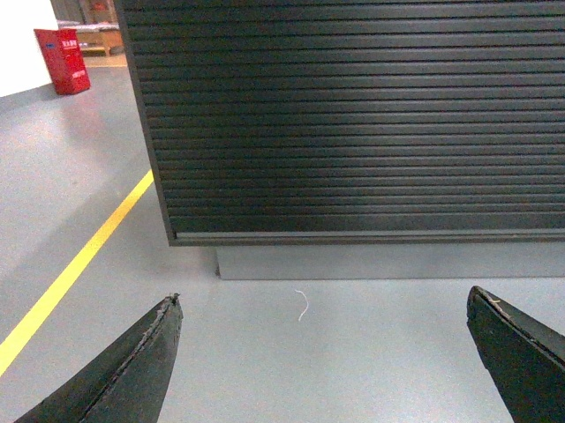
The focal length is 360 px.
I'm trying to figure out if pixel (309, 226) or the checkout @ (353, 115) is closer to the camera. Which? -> The checkout @ (353, 115)
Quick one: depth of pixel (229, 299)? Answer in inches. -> 34.7 inches
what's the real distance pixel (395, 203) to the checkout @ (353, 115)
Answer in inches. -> 8.5 inches
